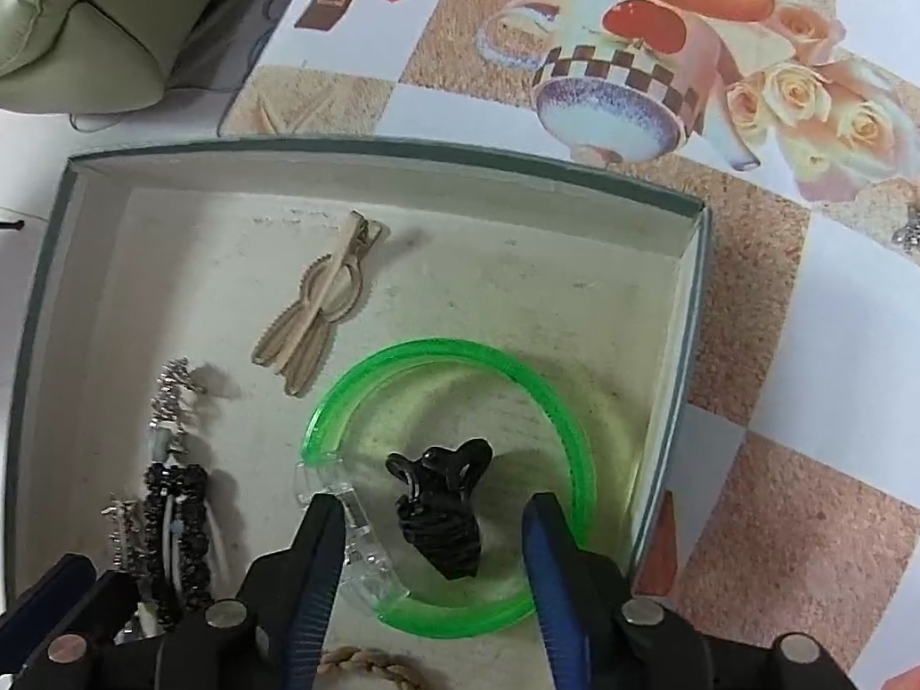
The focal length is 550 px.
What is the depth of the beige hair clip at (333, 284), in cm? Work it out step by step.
Actual size ~ 5.3 cm
Endpoints: (279, 374), (372, 221)
Size in the image = sqrt((372 - 279)**2 + (374 - 221)**2) = 179 px
Depth = focal length * actual size / size in the image = 550 * 5.3 / 179 = 16.3 cm
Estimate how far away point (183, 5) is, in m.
0.689
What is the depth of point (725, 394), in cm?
12.5
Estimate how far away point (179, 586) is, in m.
0.158
